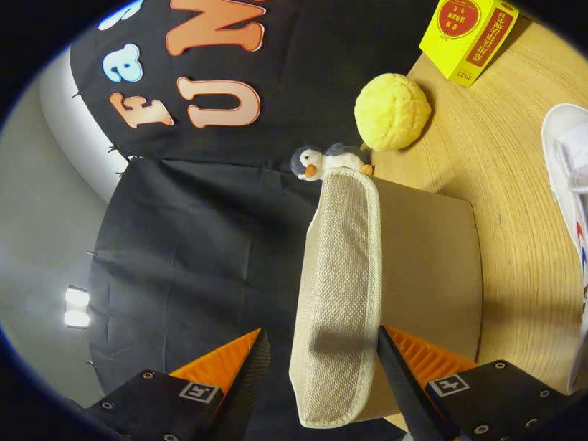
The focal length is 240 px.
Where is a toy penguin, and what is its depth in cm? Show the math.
Position in the image: (313, 163)
Edges: (290, 165), (367, 157)
Size in pixels = √((367 − 290)² + (165 − 157)²) = 77 px
Physical size ≈ 20.3 cm
Depth = focal length × physical size ÷ size in pixels = 240 × 20.3 ÷ 77 = 63.3 cm
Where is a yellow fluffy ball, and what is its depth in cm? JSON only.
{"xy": [392, 109], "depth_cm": 30.6}
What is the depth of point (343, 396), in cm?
11.5
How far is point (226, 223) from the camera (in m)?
1.047
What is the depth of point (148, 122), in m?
0.731
